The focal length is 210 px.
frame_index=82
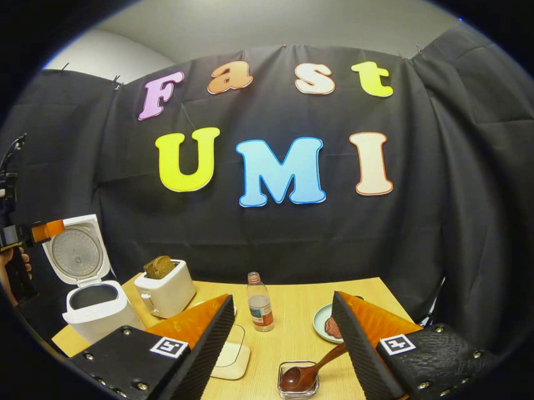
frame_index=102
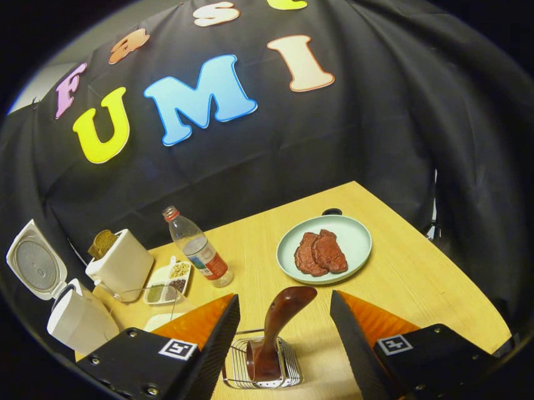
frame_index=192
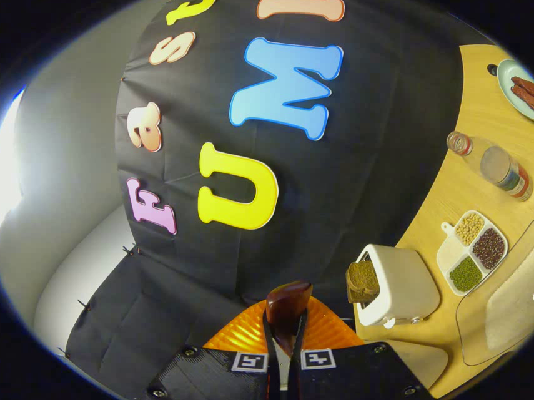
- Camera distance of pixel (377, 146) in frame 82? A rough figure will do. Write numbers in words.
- seven hundred forty-four millimetres
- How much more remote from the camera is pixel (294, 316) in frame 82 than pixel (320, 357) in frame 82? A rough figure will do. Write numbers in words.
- one hundred eighty-eight millimetres
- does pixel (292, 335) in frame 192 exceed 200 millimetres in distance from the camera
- no
